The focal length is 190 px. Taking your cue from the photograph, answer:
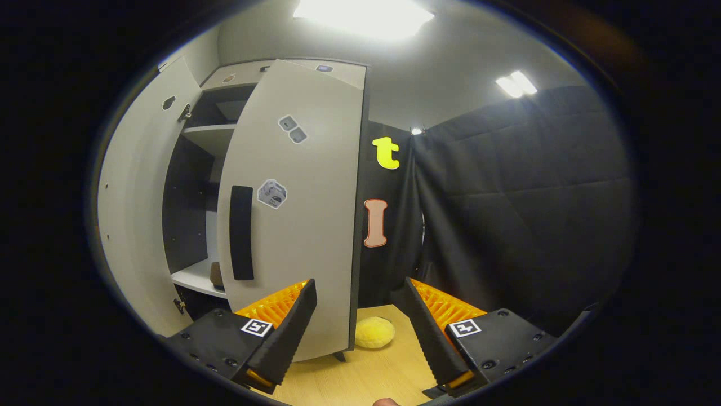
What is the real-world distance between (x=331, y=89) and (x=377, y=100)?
45.76 inches

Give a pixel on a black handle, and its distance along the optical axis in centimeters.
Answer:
(242, 231), 22.2 centimeters

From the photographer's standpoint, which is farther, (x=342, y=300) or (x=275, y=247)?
(x=342, y=300)

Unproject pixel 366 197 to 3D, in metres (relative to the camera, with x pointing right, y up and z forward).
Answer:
(0.034, 0.069, 1.066)

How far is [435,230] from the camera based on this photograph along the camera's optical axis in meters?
1.03

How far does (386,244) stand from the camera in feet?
3.59

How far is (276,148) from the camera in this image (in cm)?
27.2

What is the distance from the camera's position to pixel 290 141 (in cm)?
28.6

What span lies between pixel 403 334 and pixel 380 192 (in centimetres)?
90.1

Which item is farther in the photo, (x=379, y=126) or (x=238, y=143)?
(x=379, y=126)

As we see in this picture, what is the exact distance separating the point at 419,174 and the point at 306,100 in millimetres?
1053

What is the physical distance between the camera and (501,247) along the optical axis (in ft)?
2.10

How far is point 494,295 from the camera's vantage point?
602mm

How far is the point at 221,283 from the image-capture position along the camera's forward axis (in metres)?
0.31

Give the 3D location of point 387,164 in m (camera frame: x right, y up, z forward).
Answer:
(0.174, 0.324, 1.162)

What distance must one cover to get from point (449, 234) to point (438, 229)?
8.9cm

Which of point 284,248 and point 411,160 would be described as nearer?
point 284,248

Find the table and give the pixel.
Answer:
(366,372)

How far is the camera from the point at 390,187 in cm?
114.5
